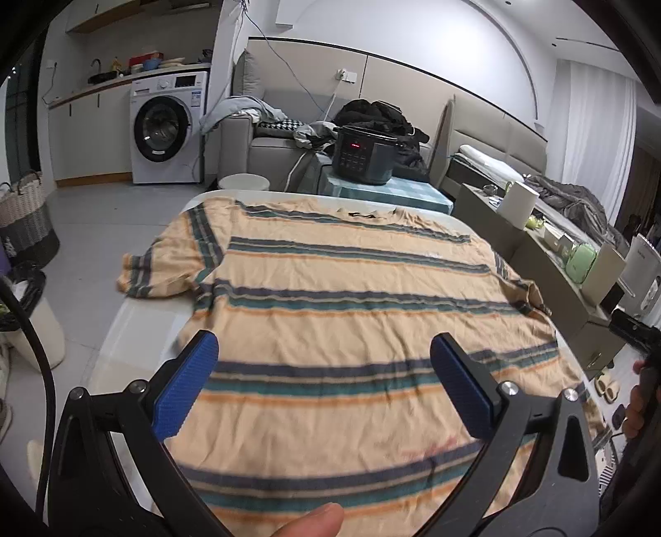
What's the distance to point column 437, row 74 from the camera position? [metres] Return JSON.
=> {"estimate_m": 2.019}
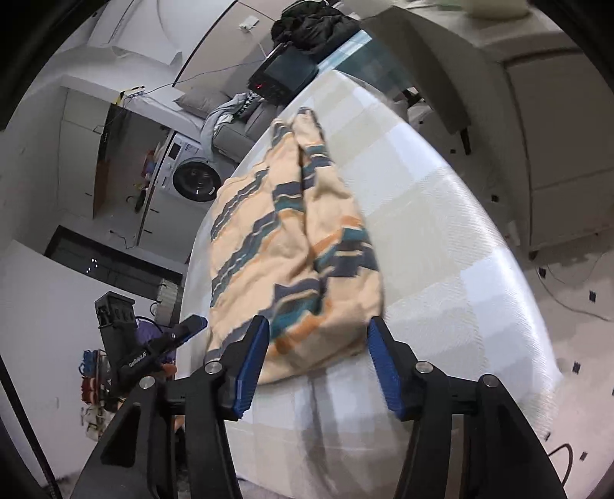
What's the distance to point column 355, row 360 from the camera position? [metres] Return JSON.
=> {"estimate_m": 0.143}
